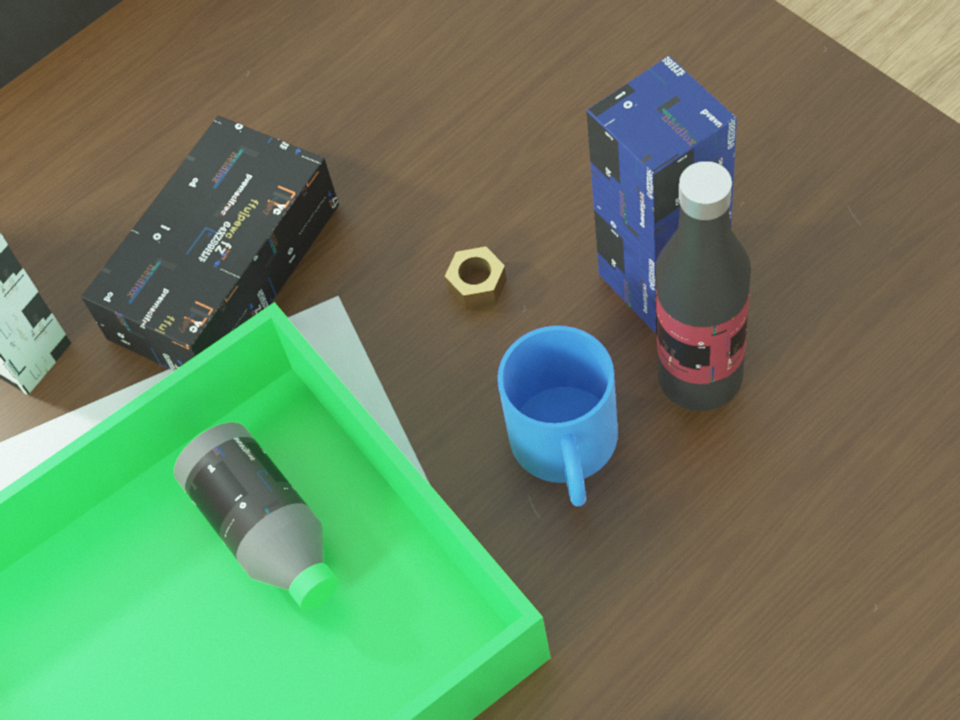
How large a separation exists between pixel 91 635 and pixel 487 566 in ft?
0.939

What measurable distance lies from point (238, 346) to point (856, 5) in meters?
1.270

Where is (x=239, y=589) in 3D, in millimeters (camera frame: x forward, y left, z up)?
(1094, 164, -156)

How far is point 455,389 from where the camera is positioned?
115.7cm

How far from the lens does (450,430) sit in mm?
1141

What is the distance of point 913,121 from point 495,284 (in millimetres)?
349

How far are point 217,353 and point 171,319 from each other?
0.056 m

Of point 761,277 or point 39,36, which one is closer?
point 761,277

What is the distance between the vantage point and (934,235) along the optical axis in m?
1.178

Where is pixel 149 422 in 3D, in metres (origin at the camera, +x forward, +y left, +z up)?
(1.108, 0.228, -0.043)

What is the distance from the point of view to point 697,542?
1079 mm

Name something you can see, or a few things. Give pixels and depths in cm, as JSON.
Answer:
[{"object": "box", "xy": [649, 170], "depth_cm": 99.5}]

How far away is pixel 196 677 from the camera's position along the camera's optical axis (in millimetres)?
1066

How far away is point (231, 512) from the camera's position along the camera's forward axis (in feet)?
3.482

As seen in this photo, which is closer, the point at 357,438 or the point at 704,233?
the point at 704,233

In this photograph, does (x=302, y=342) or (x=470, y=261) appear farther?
(x=470, y=261)

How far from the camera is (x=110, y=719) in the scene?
105.8 cm

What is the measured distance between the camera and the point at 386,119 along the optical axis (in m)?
1.286
